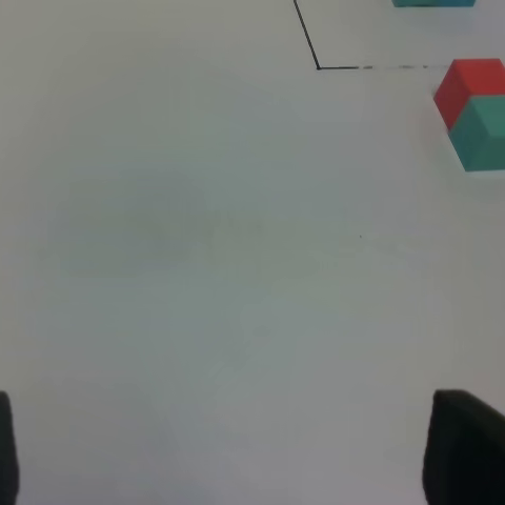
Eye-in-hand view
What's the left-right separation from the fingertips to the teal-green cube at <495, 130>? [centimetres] Probably 20.1 centimetres to the right.
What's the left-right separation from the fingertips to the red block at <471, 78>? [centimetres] Probably 19.5 centimetres to the right.
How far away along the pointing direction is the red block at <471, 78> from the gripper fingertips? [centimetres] Close to 39.4 centimetres.
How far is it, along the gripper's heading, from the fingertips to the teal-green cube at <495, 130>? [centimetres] Approximately 35.2 centimetres.
